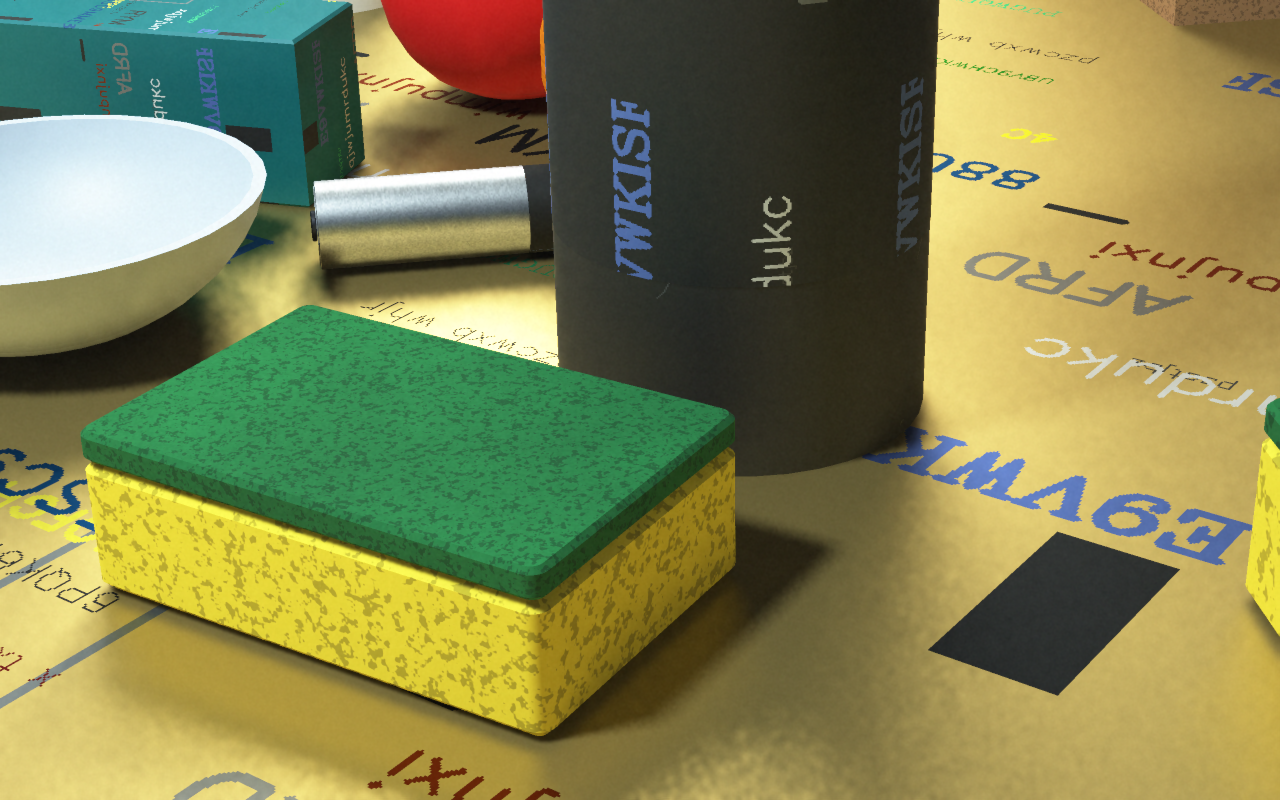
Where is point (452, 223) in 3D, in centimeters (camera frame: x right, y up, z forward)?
(-4.4, 4.1, 51.4)

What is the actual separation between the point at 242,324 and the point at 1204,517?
0.22m

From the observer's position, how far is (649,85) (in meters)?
0.40

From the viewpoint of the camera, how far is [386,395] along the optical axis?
389 mm

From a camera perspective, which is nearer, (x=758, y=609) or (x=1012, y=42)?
(x=758, y=609)

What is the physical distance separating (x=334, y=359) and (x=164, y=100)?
0.18m

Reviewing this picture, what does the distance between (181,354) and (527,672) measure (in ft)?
0.56

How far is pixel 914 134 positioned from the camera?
0.41 metres

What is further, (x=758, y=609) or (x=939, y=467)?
(x=939, y=467)

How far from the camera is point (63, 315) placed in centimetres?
45.5

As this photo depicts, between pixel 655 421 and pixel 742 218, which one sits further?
pixel 742 218

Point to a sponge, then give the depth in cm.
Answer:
(418,509), 35.1 cm

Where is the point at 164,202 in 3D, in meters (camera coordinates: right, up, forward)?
(-0.115, 0.048, 0.529)

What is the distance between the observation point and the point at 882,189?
1.344ft

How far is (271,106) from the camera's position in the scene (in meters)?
0.55

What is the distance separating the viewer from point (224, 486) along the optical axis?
363 millimetres

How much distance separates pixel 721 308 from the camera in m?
0.41

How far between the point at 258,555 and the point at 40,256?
0.614 feet
